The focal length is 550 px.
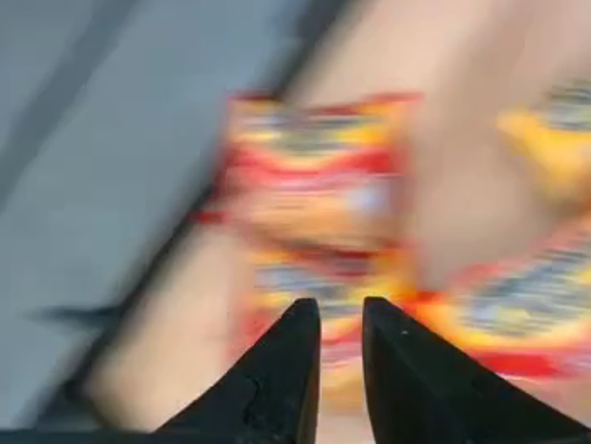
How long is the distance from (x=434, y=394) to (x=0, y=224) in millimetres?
1927

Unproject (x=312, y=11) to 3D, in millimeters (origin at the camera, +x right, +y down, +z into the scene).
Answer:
(14, -182, 472)

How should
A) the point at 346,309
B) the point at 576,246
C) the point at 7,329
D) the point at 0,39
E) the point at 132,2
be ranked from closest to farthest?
1. the point at 576,246
2. the point at 346,309
3. the point at 7,329
4. the point at 132,2
5. the point at 0,39

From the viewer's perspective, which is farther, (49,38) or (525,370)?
(49,38)

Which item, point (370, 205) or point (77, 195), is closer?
point (370, 205)

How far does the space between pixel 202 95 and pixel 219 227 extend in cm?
124.7

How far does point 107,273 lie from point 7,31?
1077 mm

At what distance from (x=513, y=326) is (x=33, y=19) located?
83.13 inches

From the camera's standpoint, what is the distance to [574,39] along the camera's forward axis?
39.4 centimetres

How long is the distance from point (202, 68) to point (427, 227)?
4.542 feet

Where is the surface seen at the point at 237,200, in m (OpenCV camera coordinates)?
(-0.042, -0.015, 0.394)

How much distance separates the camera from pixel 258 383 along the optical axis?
69mm

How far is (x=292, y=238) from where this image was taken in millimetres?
384

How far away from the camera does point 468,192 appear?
390 mm

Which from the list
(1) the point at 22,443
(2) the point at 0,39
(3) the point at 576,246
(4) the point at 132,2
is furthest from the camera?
(2) the point at 0,39

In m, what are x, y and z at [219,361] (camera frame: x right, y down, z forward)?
(-0.058, 0.106, 0.416)

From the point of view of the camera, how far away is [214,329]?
42.4 cm

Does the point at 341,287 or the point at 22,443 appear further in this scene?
the point at 341,287

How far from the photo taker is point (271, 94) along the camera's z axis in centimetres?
46.2

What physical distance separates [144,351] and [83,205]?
1323 millimetres

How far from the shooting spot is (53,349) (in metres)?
1.55

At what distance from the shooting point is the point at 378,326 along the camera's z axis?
0.09 metres

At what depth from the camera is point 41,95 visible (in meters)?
1.83
